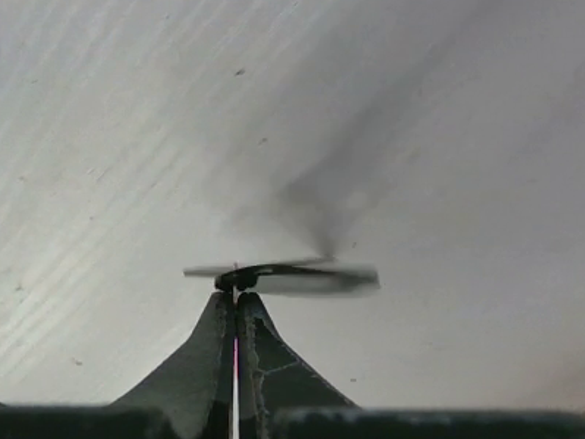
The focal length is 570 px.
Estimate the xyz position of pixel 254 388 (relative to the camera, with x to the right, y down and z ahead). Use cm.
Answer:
(-0.6, 2.5, 8.3)

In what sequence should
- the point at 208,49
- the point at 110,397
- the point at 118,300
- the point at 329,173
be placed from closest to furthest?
1. the point at 208,49
2. the point at 329,173
3. the point at 118,300
4. the point at 110,397

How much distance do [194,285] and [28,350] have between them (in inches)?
2.86

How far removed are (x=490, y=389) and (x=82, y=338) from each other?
0.513ft

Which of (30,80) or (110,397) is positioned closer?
(30,80)

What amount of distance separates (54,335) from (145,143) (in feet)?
0.29

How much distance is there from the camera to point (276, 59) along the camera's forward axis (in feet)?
0.48

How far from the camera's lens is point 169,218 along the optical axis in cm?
17.2

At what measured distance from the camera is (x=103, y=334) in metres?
0.20

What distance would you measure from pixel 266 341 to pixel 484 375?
0.470 ft

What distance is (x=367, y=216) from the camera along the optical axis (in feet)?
0.57

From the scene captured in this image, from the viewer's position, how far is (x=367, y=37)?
5.64 inches

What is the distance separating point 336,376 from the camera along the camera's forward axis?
21.8cm

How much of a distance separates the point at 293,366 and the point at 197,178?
0.275 feet

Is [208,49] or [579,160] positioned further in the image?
[579,160]

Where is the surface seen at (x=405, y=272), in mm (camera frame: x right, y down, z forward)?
(36, 17, 188)

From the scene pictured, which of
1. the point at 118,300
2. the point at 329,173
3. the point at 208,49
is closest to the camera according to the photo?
the point at 208,49

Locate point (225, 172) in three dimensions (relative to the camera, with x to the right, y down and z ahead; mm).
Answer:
(-20, -13, 164)

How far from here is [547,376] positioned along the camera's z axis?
0.22 m

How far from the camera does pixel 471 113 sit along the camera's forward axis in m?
0.16

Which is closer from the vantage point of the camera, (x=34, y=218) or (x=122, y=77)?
(x=122, y=77)

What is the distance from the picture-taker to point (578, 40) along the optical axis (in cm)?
14.6

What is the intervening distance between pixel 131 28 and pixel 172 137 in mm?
31
